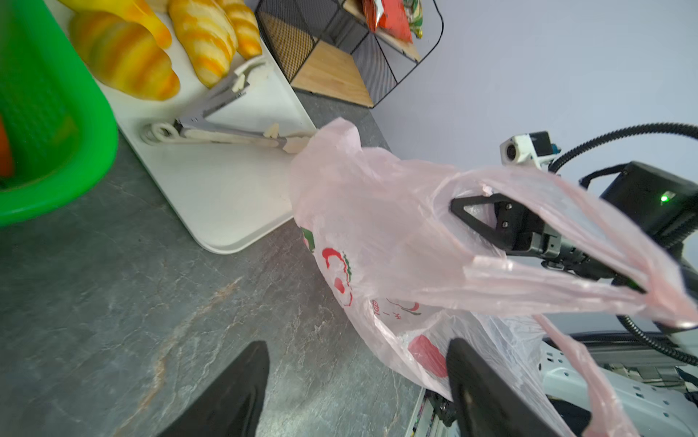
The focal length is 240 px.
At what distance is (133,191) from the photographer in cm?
23.8

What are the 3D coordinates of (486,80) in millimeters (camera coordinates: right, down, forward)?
(310, -291, 569)

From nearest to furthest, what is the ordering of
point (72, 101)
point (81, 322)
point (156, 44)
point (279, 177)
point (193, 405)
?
point (193, 405) < point (72, 101) < point (81, 322) < point (156, 44) < point (279, 177)

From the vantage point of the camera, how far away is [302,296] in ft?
1.058

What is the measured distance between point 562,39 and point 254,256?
26.88 inches

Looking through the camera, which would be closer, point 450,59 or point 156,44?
point 156,44

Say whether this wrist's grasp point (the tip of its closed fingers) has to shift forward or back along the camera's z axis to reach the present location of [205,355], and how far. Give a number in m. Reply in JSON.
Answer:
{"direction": "forward", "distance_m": 0.137}

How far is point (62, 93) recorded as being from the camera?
160 mm

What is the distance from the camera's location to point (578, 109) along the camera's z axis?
1.652ft

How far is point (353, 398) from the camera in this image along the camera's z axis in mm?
319

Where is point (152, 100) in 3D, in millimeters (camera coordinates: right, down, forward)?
(-225, -120, 276)

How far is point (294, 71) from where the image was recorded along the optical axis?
0.430m

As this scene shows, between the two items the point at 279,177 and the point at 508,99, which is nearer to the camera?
the point at 279,177

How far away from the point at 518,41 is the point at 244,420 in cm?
71.7

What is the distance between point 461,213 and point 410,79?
474 mm

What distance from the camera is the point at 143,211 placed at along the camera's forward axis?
0.237 m

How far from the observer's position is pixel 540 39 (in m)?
0.505

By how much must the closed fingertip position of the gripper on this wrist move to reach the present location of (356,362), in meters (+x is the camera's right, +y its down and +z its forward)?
(0.006, 0.141, 0.248)

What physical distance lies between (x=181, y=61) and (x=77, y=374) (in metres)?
0.328

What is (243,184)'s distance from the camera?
0.317 m

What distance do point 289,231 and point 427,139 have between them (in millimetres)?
479

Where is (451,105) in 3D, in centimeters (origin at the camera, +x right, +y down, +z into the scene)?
(24.8, -25.7, 61.5)

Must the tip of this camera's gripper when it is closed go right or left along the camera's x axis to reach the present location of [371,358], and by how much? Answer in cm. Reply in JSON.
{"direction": "right", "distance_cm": 2.9}

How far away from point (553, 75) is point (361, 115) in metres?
0.417

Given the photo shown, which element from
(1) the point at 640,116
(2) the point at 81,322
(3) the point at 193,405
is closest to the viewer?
(3) the point at 193,405

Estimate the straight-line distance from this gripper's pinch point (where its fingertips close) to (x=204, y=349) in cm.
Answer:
20.7

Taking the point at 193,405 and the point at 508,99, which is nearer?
the point at 193,405
